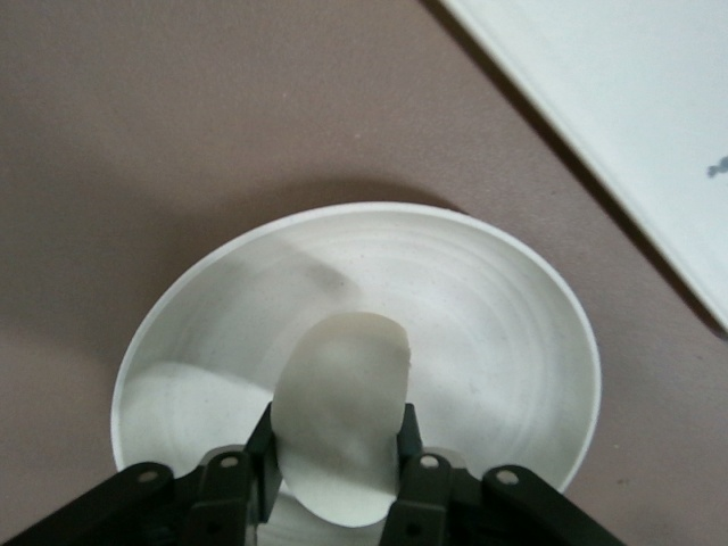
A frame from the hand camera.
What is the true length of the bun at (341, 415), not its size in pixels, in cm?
around 6.1 cm
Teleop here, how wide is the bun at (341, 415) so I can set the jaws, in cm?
around 3.7 cm
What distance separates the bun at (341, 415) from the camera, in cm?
around 12.3 cm
